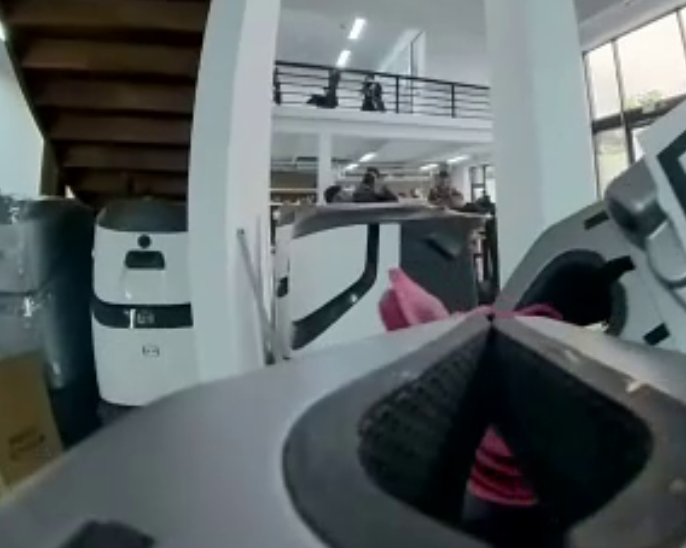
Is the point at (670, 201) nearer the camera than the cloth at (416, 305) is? Yes
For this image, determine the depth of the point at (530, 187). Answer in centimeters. 91.9 cm
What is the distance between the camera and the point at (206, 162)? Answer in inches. 37.6 in
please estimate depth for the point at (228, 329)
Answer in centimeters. 104.5 cm
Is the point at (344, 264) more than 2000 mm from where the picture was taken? No
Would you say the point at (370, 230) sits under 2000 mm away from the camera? Yes
